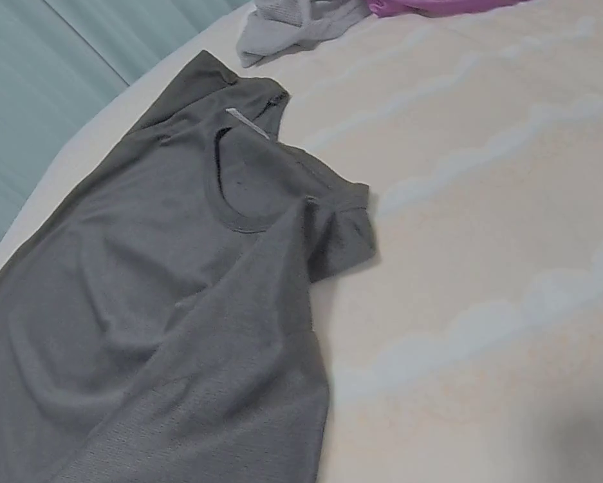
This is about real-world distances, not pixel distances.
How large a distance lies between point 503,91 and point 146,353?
241 millimetres

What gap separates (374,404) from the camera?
10.2 centimetres

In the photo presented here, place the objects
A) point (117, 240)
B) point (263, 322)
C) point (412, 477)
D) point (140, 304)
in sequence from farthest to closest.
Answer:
point (117, 240), point (140, 304), point (263, 322), point (412, 477)

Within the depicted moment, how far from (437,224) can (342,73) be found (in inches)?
7.41

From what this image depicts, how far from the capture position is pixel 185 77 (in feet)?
1.204

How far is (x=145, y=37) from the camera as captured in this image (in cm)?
135.9

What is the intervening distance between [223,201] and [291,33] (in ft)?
0.827

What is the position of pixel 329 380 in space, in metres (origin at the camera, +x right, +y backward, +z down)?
(0.011, -0.113, 0.049)

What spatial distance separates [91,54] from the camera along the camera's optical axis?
4.424ft

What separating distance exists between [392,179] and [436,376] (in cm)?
9.9

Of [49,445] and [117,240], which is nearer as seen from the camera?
[49,445]

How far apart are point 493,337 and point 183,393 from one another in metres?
0.115

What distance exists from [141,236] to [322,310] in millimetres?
169

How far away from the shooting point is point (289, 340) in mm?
118

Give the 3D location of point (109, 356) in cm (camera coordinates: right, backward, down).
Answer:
(-11.2, -16.6, 6.4)

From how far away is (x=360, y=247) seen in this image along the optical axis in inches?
5.67

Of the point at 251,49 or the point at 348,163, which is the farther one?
the point at 251,49

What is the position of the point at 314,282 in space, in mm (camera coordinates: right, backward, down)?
(6, -145, 17)

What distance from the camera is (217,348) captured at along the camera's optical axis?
0.124 m

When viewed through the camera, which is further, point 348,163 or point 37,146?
point 37,146

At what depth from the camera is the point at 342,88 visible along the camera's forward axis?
256 millimetres

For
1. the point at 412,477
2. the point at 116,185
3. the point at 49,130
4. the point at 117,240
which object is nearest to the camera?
the point at 412,477

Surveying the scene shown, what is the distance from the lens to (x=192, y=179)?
258mm
